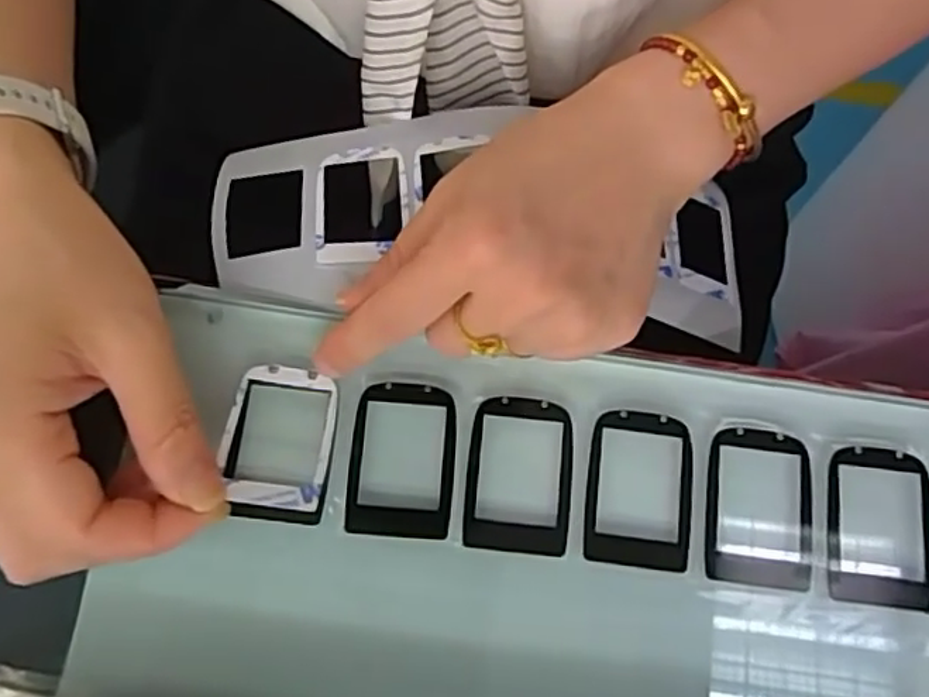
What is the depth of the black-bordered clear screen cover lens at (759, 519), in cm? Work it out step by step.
Opposite edges: (758, 428), (755, 586)
Actual size ≈ 5.5 cm
Size in the image = √((758 - 755)² + (586 - 428)²) = 158 px
Focal length ≈ 820 px
Distance from the camera = focal length · actual size / size in the image = 820 · 5.5 / 158 = 28.5 cm
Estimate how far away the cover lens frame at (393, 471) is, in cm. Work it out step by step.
Opposite edges: (402, 383), (402, 539)
Actual size ≈ 5.4 cm
Size in the image = 539 - 383 = 156 px
Distance from the camera = focal length · actual size / size in the image = 820 · 5.4 / 156 = 28.4 cm
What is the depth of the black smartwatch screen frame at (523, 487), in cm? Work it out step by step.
Opposite edges: (516, 397), (516, 553)
Actual size ≈ 5.4 cm
Size in the image = 553 - 397 = 156 px
Distance from the camera = focal length · actual size / size in the image = 820 · 5.4 / 156 = 28.4 cm
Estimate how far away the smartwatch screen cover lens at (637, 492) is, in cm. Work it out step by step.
Opposite edges: (637, 411), (637, 567)
Actual size ≈ 5.4 cm
Size in the image = 567 - 411 = 156 px
Distance from the camera = focal length · actual size / size in the image = 820 · 5.4 / 156 = 28.4 cm
